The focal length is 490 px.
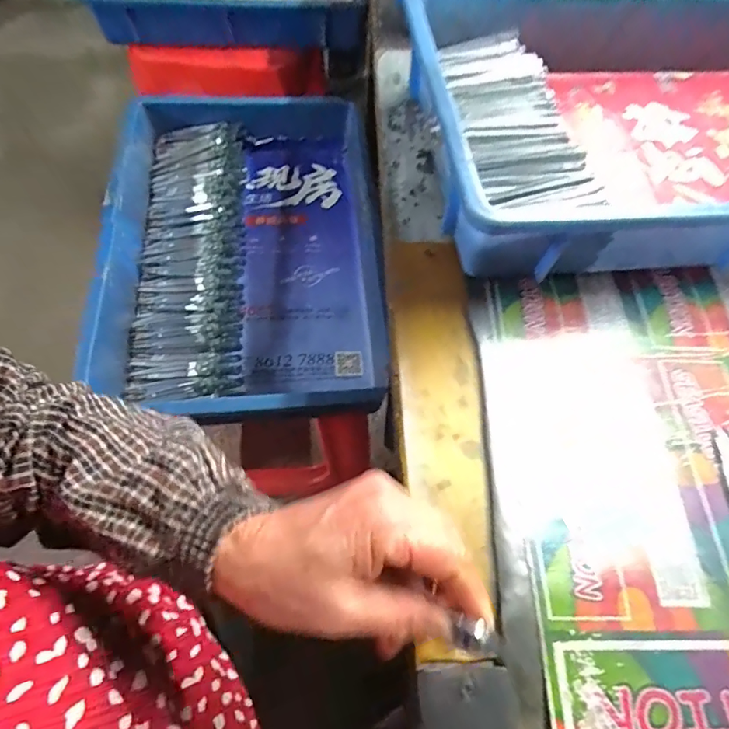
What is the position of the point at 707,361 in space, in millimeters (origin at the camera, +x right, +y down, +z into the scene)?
(251, -2, 361)

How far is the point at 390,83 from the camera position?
19.71 inches

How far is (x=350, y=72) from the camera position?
137.8 centimetres

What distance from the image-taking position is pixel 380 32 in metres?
0.555

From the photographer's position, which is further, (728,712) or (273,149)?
(273,149)

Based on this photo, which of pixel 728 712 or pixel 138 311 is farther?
pixel 138 311

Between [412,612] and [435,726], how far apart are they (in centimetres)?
7.4

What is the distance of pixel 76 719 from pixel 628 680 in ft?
0.893

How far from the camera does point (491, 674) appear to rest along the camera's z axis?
0.838ft

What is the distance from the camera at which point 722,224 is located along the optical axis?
0.338 meters

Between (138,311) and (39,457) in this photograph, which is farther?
(138,311)

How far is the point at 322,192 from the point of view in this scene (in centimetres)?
64.4

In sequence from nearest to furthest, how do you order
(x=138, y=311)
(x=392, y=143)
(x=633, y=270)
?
(x=633, y=270)
(x=392, y=143)
(x=138, y=311)

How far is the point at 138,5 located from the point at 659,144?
2.292ft

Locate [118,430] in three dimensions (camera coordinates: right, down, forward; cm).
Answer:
(-14.0, 3.7, 28.0)

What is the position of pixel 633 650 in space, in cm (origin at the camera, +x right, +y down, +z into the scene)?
(14.6, 15.6, 26.8)

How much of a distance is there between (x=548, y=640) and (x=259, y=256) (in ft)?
1.593

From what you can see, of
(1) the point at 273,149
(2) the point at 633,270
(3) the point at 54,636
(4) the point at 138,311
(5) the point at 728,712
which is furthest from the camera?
(1) the point at 273,149

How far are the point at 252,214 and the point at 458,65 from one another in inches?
11.65

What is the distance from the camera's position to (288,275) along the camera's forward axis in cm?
58.3

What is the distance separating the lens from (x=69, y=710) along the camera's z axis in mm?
219

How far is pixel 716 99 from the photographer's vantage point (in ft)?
1.648

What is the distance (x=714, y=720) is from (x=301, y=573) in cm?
23.5
